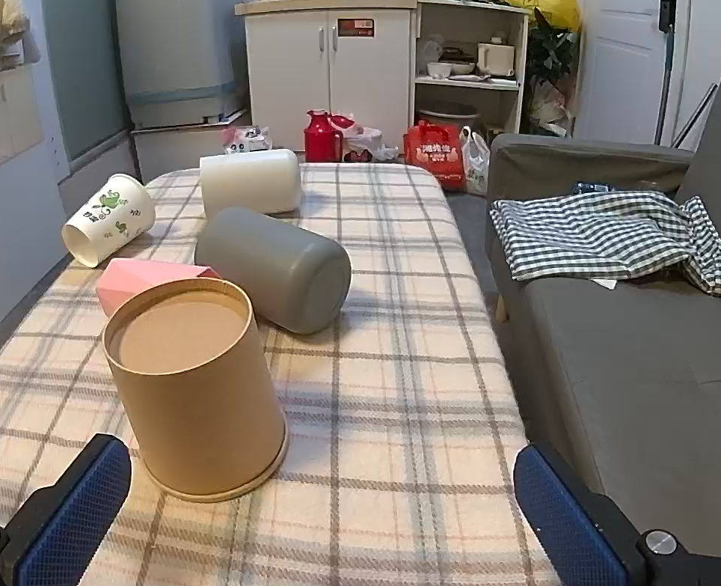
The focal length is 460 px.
camera-to-spot at (552, 534) distance (cm): 8
more distant of the brown paper cup at (196, 385) / the grey cup at (277, 278): grey cup
the brown paper cup at (196, 385) distance from the grey cup at (277, 278) (cm): 13
